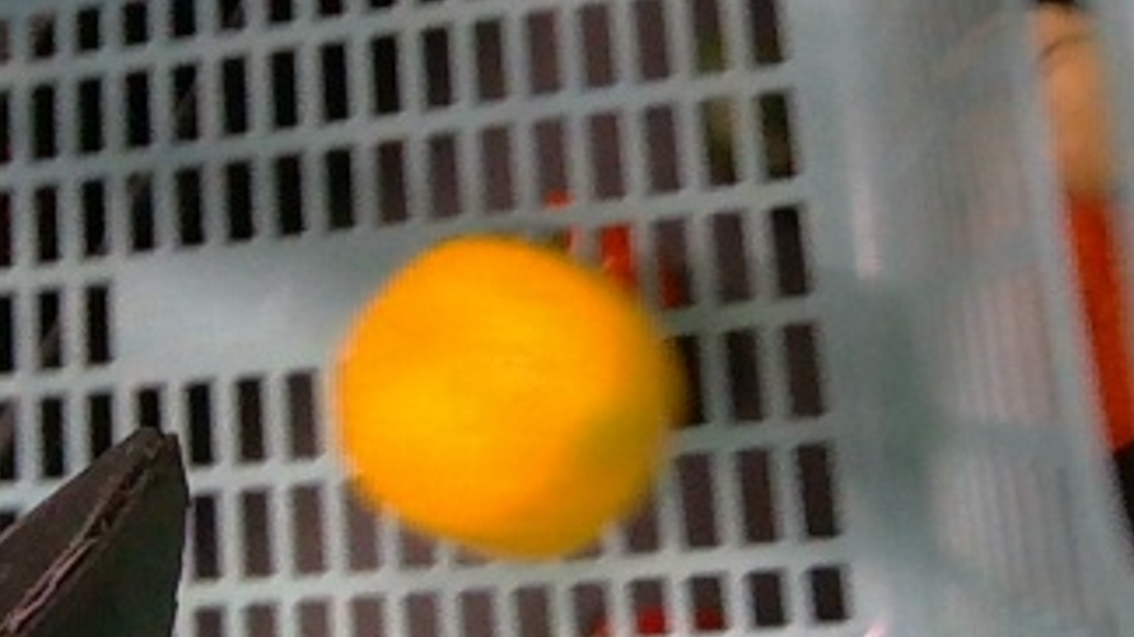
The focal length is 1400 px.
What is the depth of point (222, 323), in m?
0.360
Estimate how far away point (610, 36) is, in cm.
36.4
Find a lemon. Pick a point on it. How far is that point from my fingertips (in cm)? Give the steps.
Where the fingertips would meet: at (739, 487), depth ≈ 10.0 cm
Lemon: at (509, 393), depth ≈ 28.2 cm
Ahead = object depth − fingertip depth = 28.2 − 10.0 = 18.2 cm
Right of the fingertips ≈ -3.2 cm
Down from the fingertips ≈ 2.2 cm
Straight-line distance = √(ahead² + right² + down²) = √(18.2² + (-3.2)² + 2.2²) = 18.6 cm
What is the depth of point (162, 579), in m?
0.096
